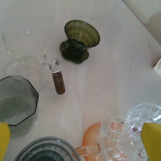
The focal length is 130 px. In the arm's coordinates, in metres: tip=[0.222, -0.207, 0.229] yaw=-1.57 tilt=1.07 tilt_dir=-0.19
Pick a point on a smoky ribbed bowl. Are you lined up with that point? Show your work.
Smoky ribbed bowl: at (46, 150)
Spot straight below the gripper: (45, 151)
Offset right in the picture ≈ 0.003 m
Offset up in the picture ≈ 0.001 m
Picture right, in the arm's axes = (cos(yaw), sin(yaw)) = (cos(-1.57), sin(-1.57)) = (0.001, -1.000)
Picture up, in the arm's axes = (-sin(yaw), cos(yaw)) = (1.000, 0.001)
Move = offset right · picture right + offset up · picture up = 0.003 · (0.001, -1.000) + 0.001 · (1.000, 0.001) = (0.001, -0.003) m
New position = tip + move = (0.222, -0.207) + (0.001, -0.003) = (0.223, -0.210) m
Length of the move = √(0.001² + (-0.003)²) = 0.003 m
Lined up (within 0.02 m)? 0.003 < 0.02, so yes
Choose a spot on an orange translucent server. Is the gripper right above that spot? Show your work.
Orange translucent server: at (95, 144)
Spot straight below the gripper: (45, 151)
Offset right in the picture ≈ 0.087 m
Offset up in the picture ≈ 0.012 m
Picture right, in the arm's axes = (cos(yaw), sin(yaw)) = (cos(-1.57), sin(-1.57)) = (0.001, -1.000)
Picture up, in the arm's axes = (-sin(yaw), cos(yaw)) = (1.000, 0.001)
Move = offset right · picture right + offset up · picture up = 0.087 · (0.001, -1.000) + 0.012 · (1.000, 0.001) = (0.012, -0.087) m
New position = tip + move = (0.222, -0.207) + (0.012, -0.087) = (0.234, -0.294) m
Length of the move = √(0.012² + (-0.087)²) = 0.088 m
Lined up (within 0.02 m)? 0.088 ≥ 0.02, so no
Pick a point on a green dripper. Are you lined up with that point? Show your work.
Green dripper: at (80, 35)
Spot straight below the gripper: (45, 151)
Offset right in the picture ≈ 0.069 m
Offset up in the picture ≈ 0.317 m
Picture right, in the arm's axes = (cos(yaw), sin(yaw)) = (cos(-1.57), sin(-1.57)) = (0.001, -1.000)
Picture up, in the arm's axes = (-sin(yaw), cos(yaw)) = (1.000, 0.001)
Move = offset right · picture right + offset up · picture up = 0.069 · (0.001, -1.000) + 0.317 · (1.000, 0.001) = (0.317, -0.069) m
New position = tip + move = (0.222, -0.207) + (0.317, -0.069) = (0.539, -0.276) m
Length of the move = √(0.317² + (-0.069)²) = 0.324 m
Lined up (within 0.02 m)? 0.324 ≥ 0.02, so no
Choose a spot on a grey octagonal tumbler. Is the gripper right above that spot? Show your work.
Grey octagonal tumbler: at (9, 104)
Spot straight below the gripper: (45, 151)
Offset right in the picture ≈ -0.081 m
Offset up in the picture ≈ 0.094 m
Picture right, in the arm's axes = (cos(yaw), sin(yaw)) = (cos(-1.57), sin(-1.57)) = (0.001, -1.000)
Picture up, in the arm's axes = (-sin(yaw), cos(yaw)) = (1.000, 0.001)
Move = offset right · picture right + offset up · picture up = -0.081 · (0.001, -1.000) + 0.094 · (1.000, 0.001) = (0.094, 0.081) m
New position = tip + move = (0.222, -0.207) + (0.094, 0.081) = (0.316, -0.126) m
Length of the move = √(0.094² + 0.081²) = 0.124 m
Lined up (within 0.02 m)? 0.124 ≥ 0.02, so no
